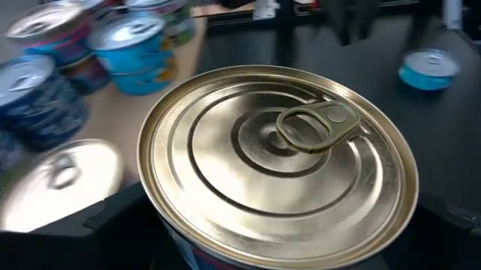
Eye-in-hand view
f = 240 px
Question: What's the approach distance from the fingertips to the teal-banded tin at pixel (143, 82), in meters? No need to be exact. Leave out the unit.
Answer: 0.20

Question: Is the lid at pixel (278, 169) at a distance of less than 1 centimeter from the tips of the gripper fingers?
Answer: no

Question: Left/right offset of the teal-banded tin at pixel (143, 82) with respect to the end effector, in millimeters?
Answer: left: 129

